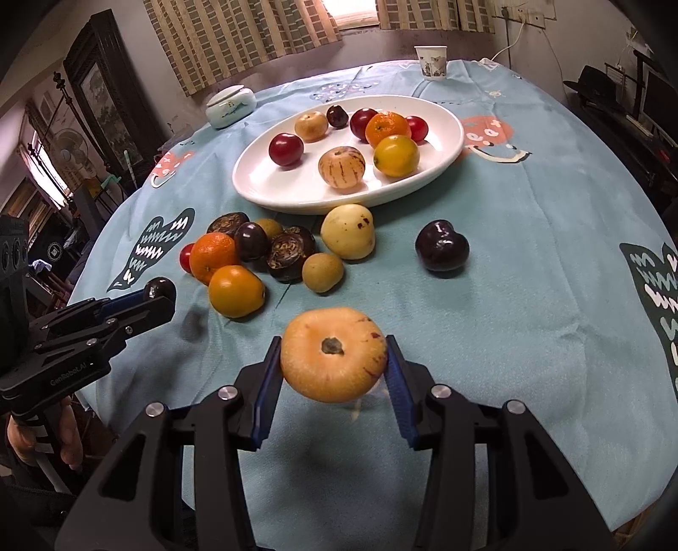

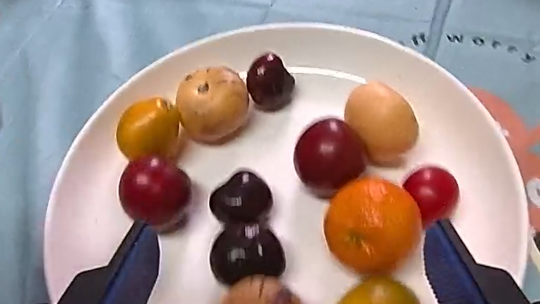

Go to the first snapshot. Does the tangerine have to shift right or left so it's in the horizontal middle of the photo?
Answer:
Right
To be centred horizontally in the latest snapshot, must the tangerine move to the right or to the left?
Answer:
Left
